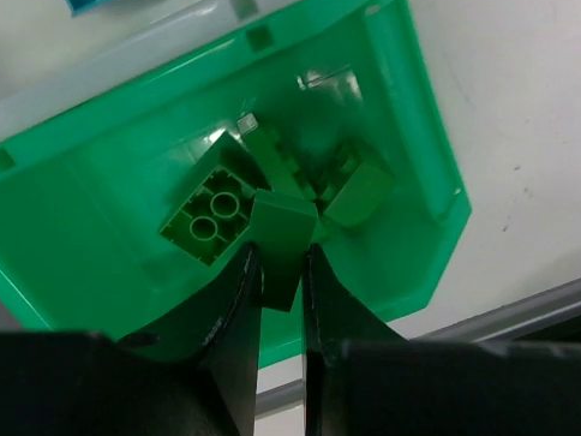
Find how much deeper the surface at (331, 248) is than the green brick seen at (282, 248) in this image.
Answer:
The range offset of the surface at (331, 248) beyond the green brick seen at (282, 248) is 8.0 centimeters.
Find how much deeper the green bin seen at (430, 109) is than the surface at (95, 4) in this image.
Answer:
The range offset of the green bin seen at (430, 109) beyond the surface at (95, 4) is 3.6 centimeters.
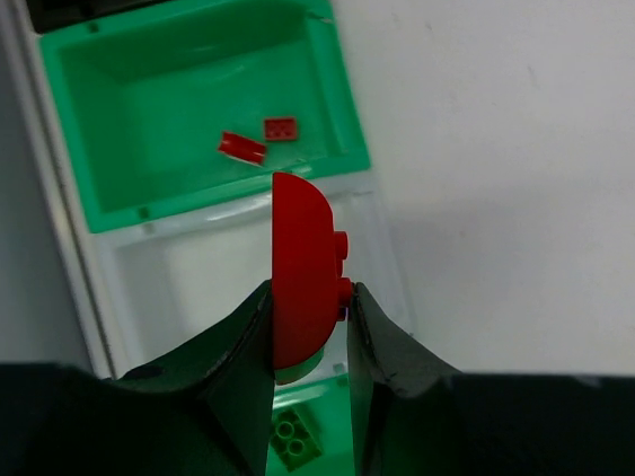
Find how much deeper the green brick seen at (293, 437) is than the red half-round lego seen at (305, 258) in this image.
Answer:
The range offset of the green brick seen at (293, 437) beyond the red half-round lego seen at (305, 258) is 19.8 centimeters.
